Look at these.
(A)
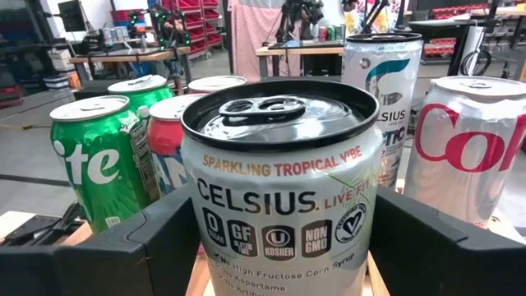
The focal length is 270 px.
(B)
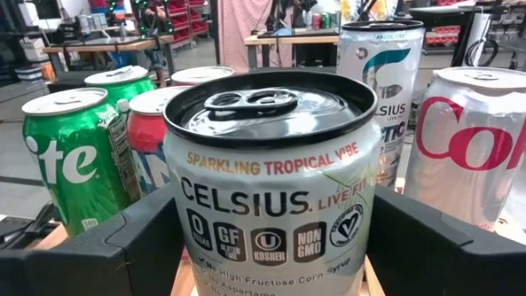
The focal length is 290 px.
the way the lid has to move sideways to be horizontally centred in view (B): right.
